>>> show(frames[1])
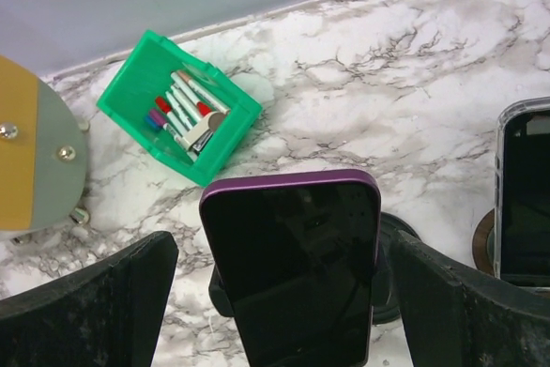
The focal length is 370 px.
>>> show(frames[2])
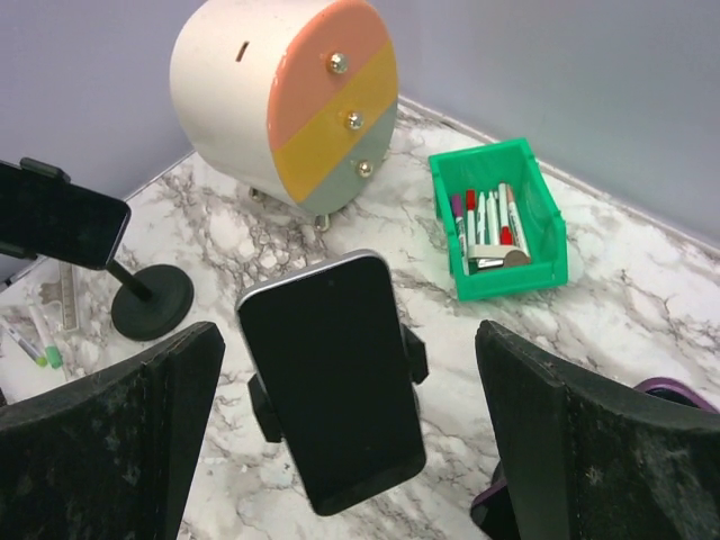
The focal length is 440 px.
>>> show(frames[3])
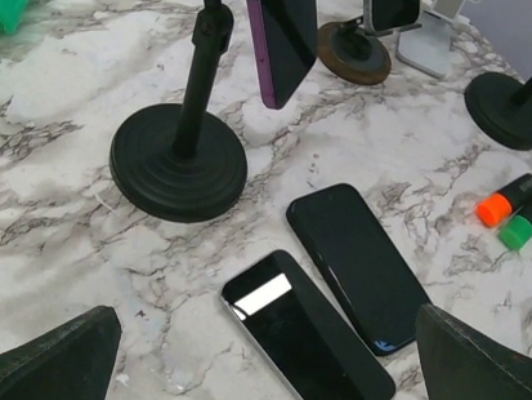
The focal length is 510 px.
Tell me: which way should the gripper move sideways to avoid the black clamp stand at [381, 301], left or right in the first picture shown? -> left
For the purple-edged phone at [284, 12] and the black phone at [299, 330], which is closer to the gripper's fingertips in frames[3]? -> the purple-edged phone
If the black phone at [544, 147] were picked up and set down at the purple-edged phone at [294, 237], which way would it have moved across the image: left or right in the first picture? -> left
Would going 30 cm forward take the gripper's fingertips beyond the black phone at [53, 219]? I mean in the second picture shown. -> yes
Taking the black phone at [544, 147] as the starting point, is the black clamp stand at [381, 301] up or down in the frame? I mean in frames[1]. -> down
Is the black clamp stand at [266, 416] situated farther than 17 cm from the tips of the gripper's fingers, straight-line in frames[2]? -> no
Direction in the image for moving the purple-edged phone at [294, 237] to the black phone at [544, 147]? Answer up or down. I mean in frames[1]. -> up
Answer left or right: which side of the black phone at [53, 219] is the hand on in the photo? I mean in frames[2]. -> right
